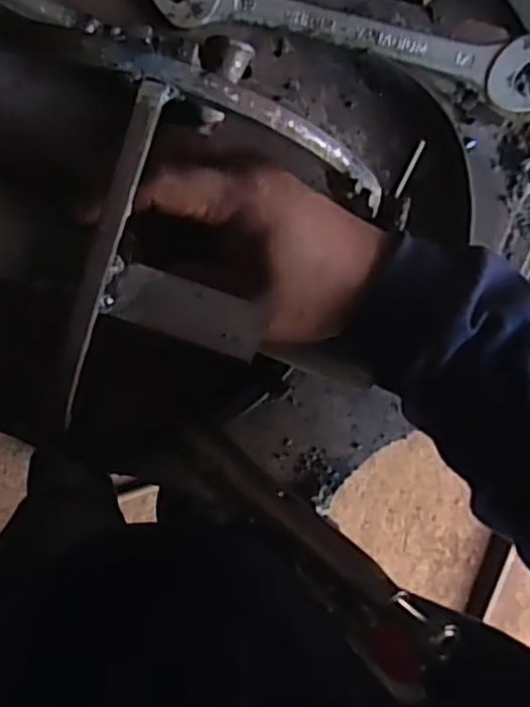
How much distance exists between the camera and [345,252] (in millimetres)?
300

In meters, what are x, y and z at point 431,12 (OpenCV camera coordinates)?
(0.089, -0.186, 0.399)

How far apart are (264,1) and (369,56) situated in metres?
0.063

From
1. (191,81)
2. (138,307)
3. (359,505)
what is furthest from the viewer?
(359,505)

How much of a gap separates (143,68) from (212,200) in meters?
0.059

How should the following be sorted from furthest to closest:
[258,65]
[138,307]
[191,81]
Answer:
[258,65] > [138,307] > [191,81]

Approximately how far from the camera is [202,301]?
0.961 ft

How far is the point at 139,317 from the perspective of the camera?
0.293 m

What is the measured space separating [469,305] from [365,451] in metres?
0.139

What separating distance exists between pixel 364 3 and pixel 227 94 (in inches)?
6.61

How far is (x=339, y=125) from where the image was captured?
15.62 inches

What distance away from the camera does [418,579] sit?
1346mm

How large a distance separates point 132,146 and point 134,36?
39 millimetres

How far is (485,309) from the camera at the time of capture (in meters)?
0.304

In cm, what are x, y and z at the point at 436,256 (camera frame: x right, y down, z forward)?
(7.2, -4.2, 31.5)

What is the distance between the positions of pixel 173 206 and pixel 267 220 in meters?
0.040

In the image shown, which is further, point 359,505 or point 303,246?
point 359,505

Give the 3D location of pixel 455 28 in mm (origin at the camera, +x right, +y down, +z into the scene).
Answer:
(102, -178, 402)

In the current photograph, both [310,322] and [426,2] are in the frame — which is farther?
[426,2]

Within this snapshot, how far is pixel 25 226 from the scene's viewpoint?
0.913 ft

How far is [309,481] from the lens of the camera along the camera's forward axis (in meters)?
0.406

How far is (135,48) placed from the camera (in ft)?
0.844

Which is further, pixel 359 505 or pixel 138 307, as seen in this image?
pixel 359 505
